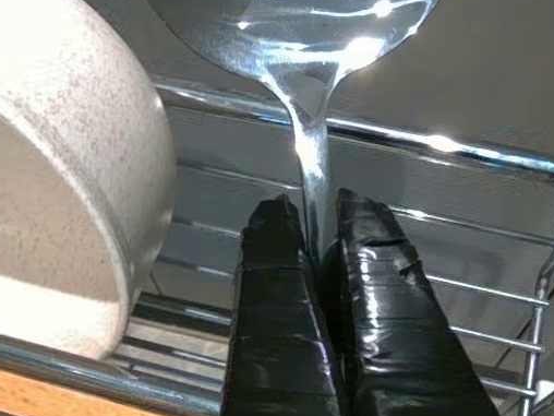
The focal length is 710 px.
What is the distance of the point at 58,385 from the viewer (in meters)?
0.151

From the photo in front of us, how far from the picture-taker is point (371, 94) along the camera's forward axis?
0.341 meters

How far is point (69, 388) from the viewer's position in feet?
0.498

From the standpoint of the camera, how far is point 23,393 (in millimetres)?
151

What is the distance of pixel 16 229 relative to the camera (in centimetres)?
21.7

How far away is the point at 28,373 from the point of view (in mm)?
153

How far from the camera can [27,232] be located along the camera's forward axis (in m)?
0.217

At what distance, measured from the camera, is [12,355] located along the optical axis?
15.5 cm
